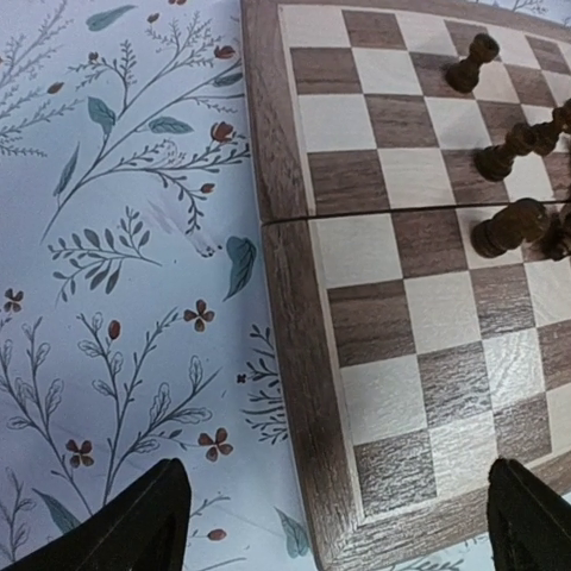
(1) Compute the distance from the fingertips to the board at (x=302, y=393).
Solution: 5.0 cm.
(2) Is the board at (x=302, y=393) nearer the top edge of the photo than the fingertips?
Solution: Yes.
